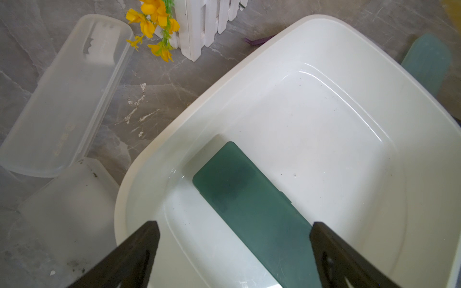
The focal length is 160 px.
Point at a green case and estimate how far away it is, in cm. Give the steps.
Location: (257, 210)
Edges: (243, 241), (289, 201)
Apparent size = √((289 - 243)² + (241 - 201)²) = 61 px
Physical size ≈ 7.2 cm
Depth = focal length · physical size / apparent size = 160 · 7.2 / 61 = 18.9 cm
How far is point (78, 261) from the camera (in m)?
0.15
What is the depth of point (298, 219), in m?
0.20
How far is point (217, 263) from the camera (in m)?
0.19
